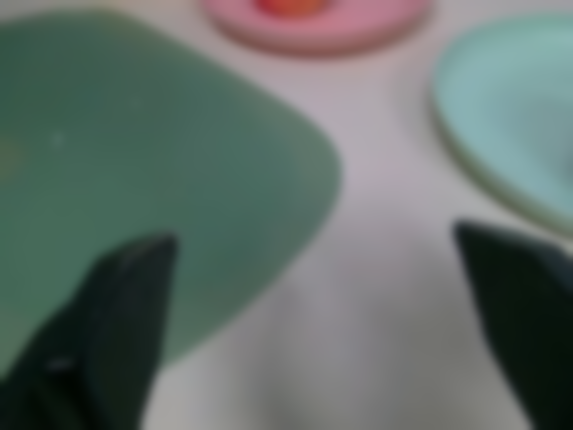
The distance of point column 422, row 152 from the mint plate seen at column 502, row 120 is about 0.056 metres.
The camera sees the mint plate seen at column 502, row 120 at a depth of 0.234 metres.
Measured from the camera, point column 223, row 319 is 0.161 metres away.
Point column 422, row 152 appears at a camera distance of 0.224 metres.
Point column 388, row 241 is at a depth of 0.185 metres.
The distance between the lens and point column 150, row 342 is 0.079 metres.
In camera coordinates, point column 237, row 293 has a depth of 0.169 metres.
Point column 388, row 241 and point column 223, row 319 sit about 0.083 metres from each other.
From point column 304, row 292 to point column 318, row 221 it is 0.039 metres.
